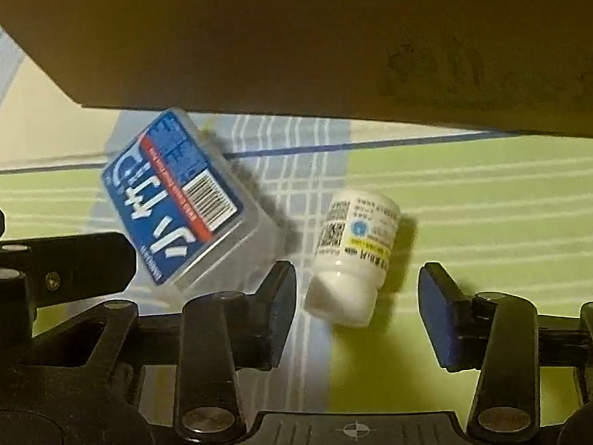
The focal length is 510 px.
Suppose a fan blew on the case at (185, 206) from the side that faces away from the centre of the picture. Which way would it get pushed, right or left?
A) right B) left
A
Is it false that the case at (185, 206) sits left of the photo's centre?
A) yes B) no
B
